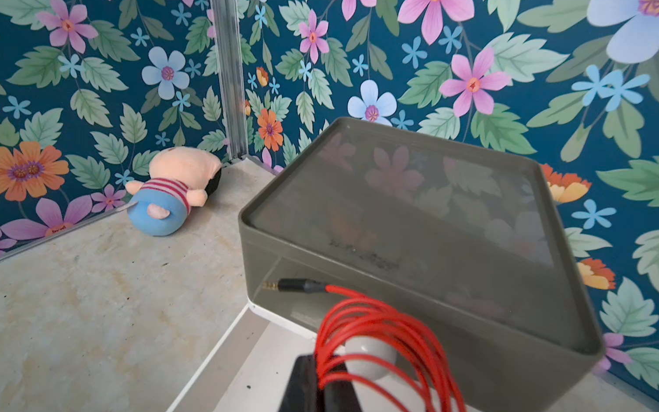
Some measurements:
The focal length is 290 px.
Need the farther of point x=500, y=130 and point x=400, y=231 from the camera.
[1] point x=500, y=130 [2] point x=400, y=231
[1]
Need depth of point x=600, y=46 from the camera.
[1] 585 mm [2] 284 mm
[2]
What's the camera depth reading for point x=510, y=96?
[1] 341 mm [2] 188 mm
[1]
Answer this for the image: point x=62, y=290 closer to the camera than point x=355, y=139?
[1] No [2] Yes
[1]
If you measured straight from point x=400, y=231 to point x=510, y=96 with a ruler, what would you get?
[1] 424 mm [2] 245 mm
[2]
